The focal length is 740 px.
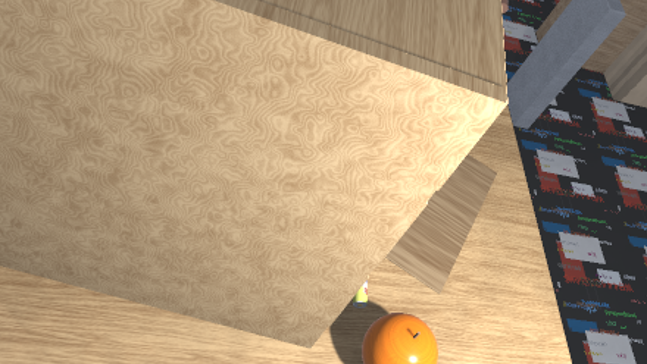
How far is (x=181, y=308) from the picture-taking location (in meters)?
0.675

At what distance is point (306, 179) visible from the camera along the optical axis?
508mm

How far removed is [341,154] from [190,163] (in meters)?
0.106

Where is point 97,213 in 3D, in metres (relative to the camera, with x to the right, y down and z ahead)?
(-0.171, 0.023, 0.572)

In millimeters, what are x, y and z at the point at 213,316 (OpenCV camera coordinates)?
(-97, 119, 679)

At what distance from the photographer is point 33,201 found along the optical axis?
570 millimetres

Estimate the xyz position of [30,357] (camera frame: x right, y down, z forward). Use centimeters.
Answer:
(-23.6, 14.0, 62.1)

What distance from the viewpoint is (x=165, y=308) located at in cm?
67.9

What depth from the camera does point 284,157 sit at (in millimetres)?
492

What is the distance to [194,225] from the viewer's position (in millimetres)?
568

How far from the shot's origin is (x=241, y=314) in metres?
0.671

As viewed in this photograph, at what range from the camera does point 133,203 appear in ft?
1.822

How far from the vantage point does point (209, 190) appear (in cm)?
53.1
